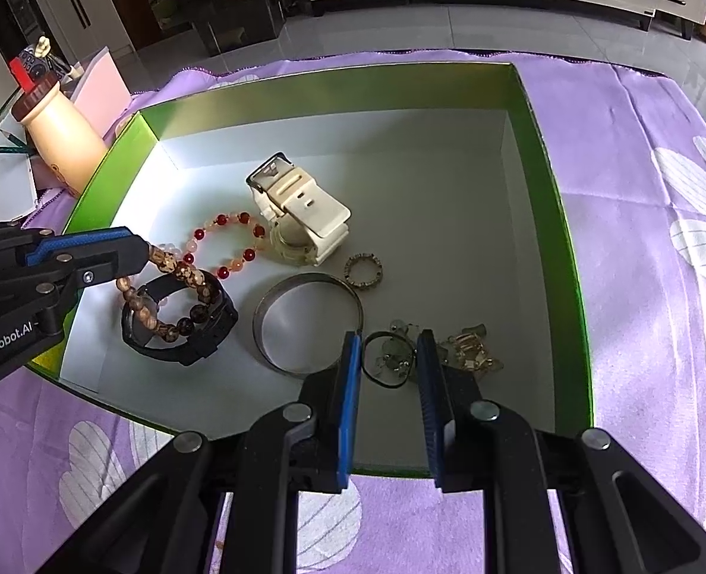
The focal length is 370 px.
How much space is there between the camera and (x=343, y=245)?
21.7cm

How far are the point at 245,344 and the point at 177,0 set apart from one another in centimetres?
325.4

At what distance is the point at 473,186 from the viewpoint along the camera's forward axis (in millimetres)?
218

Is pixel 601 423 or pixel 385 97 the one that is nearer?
pixel 601 423

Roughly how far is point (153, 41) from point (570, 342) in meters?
2.892

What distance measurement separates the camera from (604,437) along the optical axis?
60mm

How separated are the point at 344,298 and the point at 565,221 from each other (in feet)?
0.400

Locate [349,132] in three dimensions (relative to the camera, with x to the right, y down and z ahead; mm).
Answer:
(-4, -104, 233)

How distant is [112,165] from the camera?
0.213 m

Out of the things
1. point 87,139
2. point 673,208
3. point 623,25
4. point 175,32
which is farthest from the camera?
point 175,32

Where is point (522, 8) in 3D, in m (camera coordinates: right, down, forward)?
(0.740, -1.251, 1.164)

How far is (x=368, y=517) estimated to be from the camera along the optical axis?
150 mm

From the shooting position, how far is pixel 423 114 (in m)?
0.210

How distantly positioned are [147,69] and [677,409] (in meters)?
2.370

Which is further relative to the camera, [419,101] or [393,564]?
[419,101]

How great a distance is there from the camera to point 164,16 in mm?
1985

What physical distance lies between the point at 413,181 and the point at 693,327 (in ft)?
0.676

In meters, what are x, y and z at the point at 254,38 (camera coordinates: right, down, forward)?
(-0.473, -1.083, 1.318)

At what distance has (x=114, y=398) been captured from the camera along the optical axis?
0.656ft

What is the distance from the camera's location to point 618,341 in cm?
15.7

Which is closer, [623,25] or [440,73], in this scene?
[440,73]

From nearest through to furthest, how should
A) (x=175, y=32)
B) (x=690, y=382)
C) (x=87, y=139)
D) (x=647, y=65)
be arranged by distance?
(x=690, y=382) → (x=87, y=139) → (x=647, y=65) → (x=175, y=32)

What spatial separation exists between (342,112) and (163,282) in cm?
15.7
